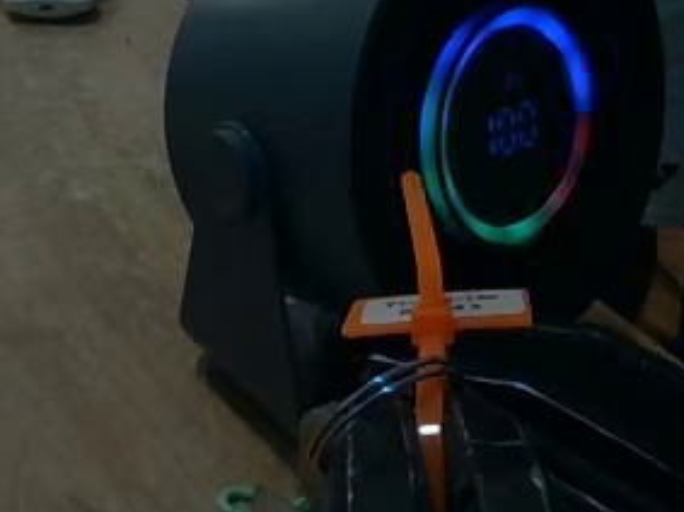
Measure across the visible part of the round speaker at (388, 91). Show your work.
True span ≈ 16.4 cm
Opposite edges: (166, 82), (661, 104)
Apparent span = √((661 − 166)² + (104 − 82)²) = 495 px
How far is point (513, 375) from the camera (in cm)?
12.7
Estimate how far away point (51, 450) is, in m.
0.327
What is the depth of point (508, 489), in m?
0.085
